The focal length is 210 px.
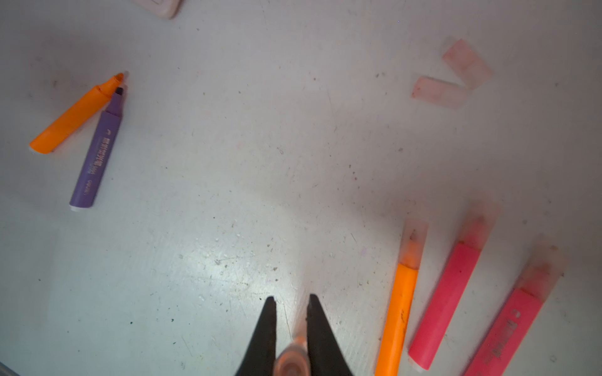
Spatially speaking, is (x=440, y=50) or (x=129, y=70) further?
(x=129, y=70)

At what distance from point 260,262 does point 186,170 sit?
0.358ft

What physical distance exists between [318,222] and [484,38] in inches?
7.63

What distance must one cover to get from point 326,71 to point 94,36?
247 millimetres

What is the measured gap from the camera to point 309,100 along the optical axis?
0.189m

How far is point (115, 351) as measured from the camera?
0.213 metres

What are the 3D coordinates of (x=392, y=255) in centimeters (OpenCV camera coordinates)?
(8.7, 5.4, 17.7)

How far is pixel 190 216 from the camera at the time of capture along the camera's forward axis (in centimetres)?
20.3

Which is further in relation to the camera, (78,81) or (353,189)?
(78,81)

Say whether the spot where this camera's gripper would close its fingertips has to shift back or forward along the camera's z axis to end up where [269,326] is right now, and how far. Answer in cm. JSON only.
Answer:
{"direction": "back", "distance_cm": 2.0}

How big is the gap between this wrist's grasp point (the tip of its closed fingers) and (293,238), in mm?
95

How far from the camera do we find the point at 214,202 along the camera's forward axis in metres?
0.200

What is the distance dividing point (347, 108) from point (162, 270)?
0.227 meters

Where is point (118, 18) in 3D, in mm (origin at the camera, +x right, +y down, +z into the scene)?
(-176, -164, 218)

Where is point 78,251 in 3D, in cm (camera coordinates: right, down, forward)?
(-22.1, 6.3, 22.1)

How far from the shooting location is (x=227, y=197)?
0.650 ft

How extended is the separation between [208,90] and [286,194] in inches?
4.73

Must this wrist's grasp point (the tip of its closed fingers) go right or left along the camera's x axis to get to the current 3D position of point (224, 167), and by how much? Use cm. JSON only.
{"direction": "left", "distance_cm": 6.0}

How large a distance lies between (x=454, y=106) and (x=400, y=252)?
4.72 inches

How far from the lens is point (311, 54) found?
18.9 centimetres

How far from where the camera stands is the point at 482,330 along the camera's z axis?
0.546 ft

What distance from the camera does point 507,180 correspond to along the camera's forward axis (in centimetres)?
16.5

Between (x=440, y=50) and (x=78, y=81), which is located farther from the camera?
(x=78, y=81)

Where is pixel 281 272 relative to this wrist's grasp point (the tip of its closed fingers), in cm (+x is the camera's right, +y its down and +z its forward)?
(-0.5, 2.1, 9.5)

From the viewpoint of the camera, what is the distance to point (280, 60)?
0.633 feet
